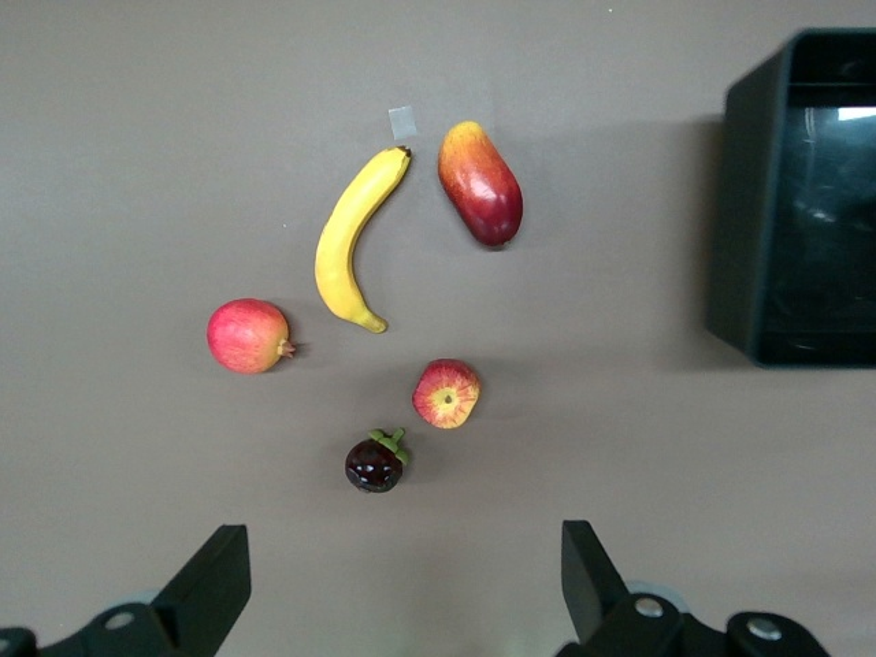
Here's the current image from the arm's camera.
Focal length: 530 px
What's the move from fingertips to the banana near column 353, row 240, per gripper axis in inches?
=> left by 3.2 inches / up by 4.9 inches / forward by 15.2 inches
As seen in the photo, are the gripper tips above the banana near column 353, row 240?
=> no
